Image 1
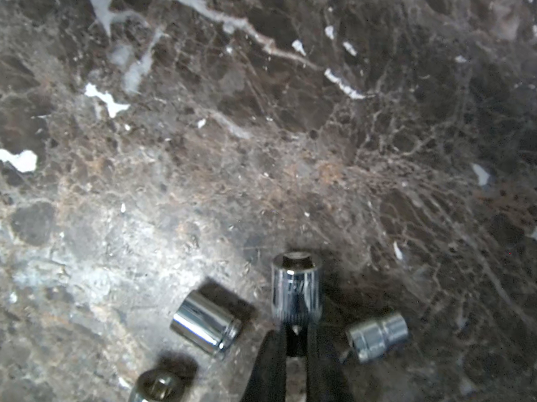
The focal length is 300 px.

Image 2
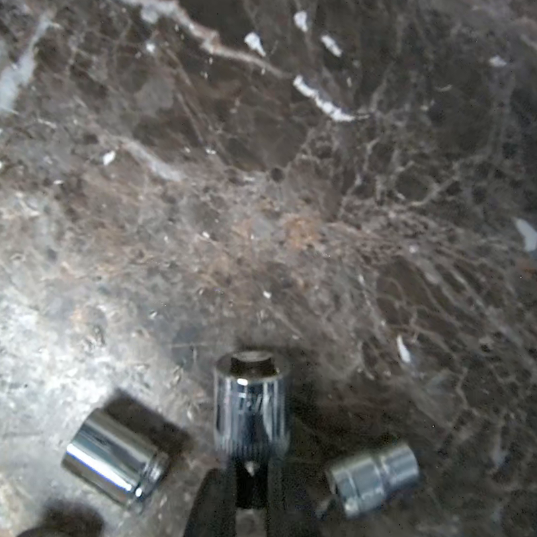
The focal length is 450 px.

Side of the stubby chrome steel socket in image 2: right.
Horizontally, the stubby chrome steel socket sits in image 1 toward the right.
